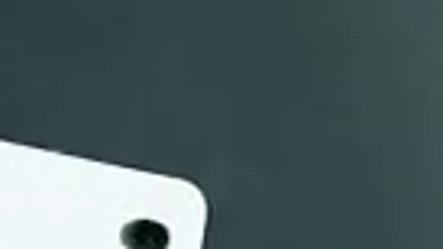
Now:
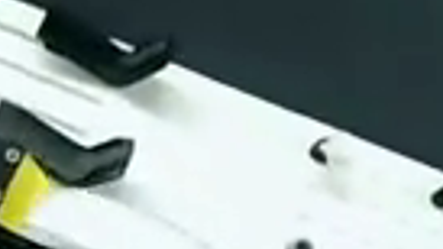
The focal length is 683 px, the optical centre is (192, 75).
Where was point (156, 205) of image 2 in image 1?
out of view
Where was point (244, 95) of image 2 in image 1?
out of view
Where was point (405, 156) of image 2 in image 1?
[74, 145]
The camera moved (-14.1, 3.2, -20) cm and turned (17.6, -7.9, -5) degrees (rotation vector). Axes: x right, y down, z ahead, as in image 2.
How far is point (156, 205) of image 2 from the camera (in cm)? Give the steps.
In image 1: out of view, so can't triangulate
Depth by eye ≈ 33.3 cm
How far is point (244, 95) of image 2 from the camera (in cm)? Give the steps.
In image 1: out of view, so can't triangulate
Depth by eye ≈ 37.6 cm
